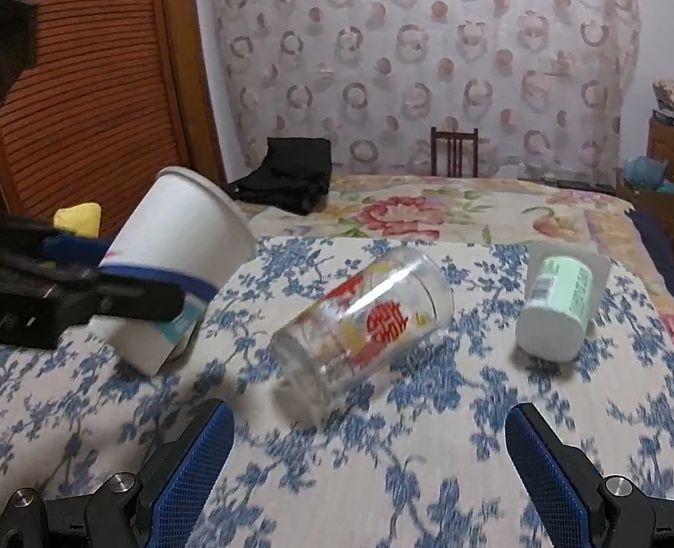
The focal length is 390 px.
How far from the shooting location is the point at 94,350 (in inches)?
11.83

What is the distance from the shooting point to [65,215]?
633 millimetres

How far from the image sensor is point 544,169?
1768mm

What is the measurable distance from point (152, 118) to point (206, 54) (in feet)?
3.808

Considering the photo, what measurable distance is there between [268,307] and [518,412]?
0.820ft

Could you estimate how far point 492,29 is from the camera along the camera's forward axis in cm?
151.1

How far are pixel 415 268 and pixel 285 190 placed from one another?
3.407ft

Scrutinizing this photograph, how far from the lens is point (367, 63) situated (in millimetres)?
1802

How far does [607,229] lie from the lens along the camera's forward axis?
886 mm

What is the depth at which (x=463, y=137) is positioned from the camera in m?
1.843

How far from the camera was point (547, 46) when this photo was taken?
1.441 m

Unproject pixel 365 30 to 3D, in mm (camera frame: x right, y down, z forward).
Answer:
(121, -1260, 1708)

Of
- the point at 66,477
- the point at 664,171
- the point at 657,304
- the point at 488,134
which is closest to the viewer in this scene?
the point at 66,477

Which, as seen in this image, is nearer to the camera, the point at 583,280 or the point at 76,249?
the point at 76,249

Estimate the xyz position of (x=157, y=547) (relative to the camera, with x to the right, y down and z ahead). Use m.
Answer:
(-0.038, 0.054, 0.057)

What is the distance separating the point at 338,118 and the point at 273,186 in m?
0.988

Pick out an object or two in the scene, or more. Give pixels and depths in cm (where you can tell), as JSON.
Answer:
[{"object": "clear glass", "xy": [365, 325]}, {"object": "pale green cup", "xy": [558, 296], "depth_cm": 20.7}, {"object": "blue floral cloth", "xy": [380, 511], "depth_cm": 16.0}]

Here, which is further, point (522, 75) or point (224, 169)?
point (224, 169)
